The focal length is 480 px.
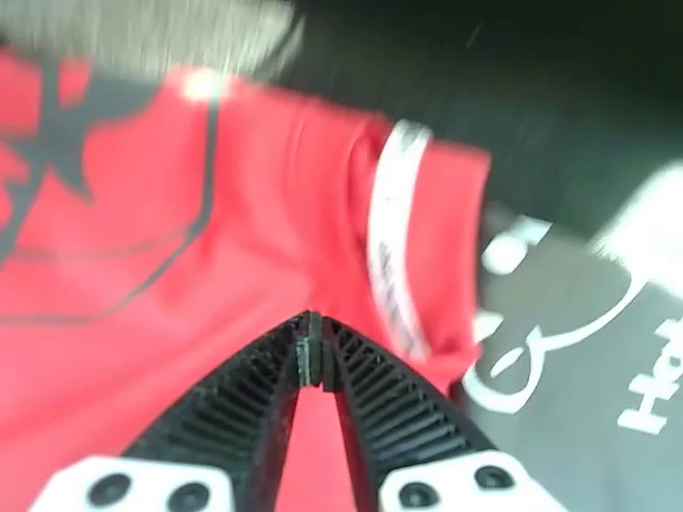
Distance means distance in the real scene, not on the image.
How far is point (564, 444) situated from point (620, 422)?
24 mm

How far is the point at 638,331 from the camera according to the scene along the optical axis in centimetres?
18.3

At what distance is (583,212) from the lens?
0.178 metres

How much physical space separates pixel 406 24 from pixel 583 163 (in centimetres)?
8.1

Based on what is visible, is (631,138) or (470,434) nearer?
(470,434)

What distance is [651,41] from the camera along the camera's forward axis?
0.178m

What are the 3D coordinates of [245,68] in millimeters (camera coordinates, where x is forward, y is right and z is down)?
(159, -36, -62)

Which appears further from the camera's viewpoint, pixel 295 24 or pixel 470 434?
pixel 295 24

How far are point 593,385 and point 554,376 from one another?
0.017 metres

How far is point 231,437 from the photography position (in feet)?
0.283

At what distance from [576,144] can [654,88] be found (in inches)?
1.49

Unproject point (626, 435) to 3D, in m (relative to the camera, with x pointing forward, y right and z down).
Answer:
(0.186, 0.105, 0.069)

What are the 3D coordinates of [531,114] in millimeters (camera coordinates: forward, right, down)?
(173, 64, -51)

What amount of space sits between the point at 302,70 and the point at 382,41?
0.029 meters

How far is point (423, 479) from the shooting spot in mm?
77

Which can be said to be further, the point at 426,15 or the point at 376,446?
the point at 426,15

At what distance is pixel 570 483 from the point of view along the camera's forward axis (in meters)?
0.184

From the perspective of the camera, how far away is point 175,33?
156 mm

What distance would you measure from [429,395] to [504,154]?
0.106m

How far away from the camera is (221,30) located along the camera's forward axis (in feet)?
0.517

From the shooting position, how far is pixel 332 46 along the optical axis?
0.533 ft
